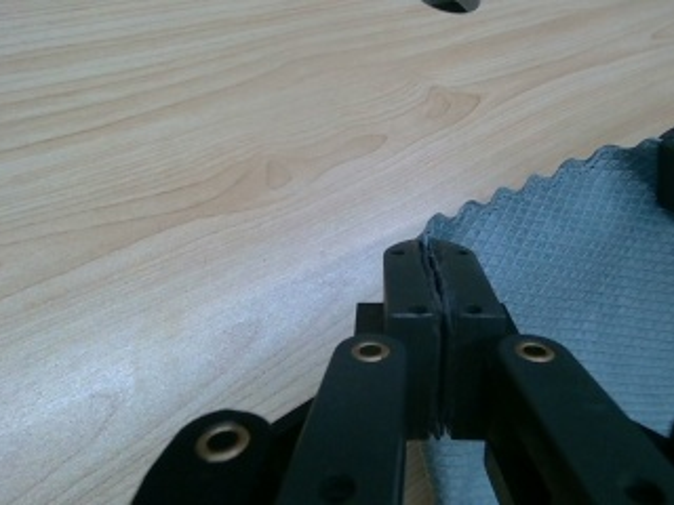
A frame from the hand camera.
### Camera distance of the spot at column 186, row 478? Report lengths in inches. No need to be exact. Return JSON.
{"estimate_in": 2}

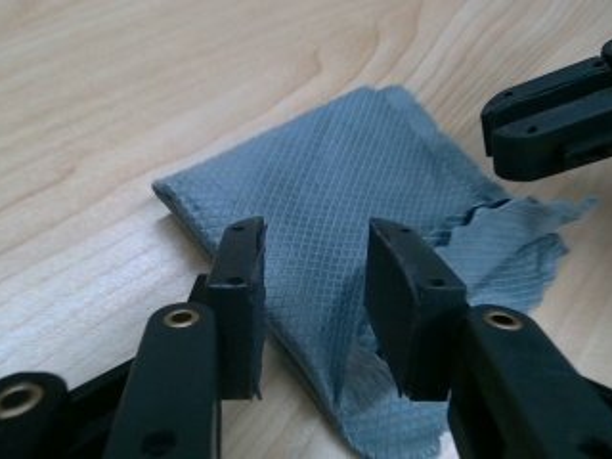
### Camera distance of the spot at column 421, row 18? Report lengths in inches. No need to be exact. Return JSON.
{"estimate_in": 10}

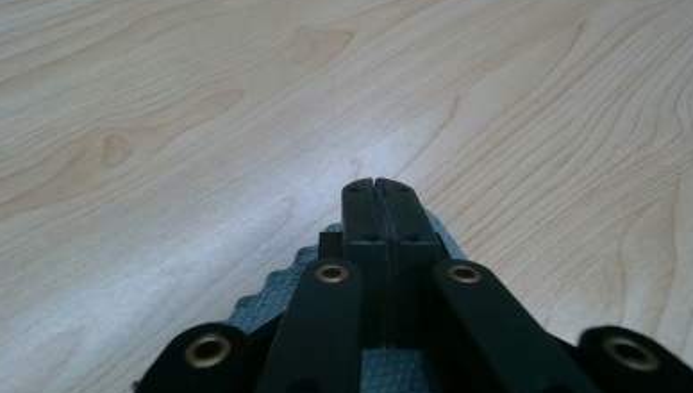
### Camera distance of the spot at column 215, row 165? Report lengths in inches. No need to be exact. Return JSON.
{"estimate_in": 6}

